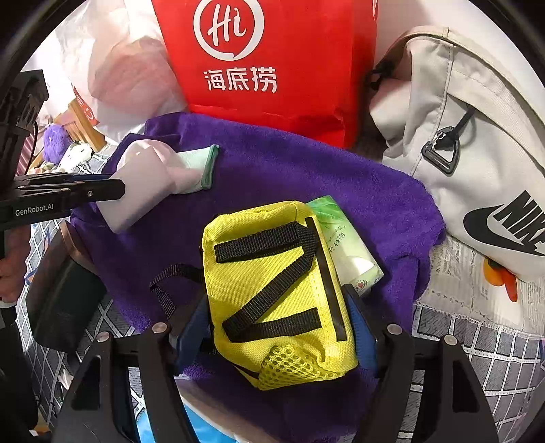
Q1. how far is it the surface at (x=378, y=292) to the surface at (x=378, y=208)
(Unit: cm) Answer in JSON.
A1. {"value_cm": 7.0}

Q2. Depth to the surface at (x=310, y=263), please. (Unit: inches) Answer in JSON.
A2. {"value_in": 4.2}

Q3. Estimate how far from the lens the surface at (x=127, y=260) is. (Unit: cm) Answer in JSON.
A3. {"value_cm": 15.9}

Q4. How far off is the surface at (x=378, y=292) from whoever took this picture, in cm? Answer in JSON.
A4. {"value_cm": 12.6}

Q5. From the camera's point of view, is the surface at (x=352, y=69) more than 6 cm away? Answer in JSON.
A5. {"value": true}

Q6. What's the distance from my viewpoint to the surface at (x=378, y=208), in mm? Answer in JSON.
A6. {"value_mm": 157}

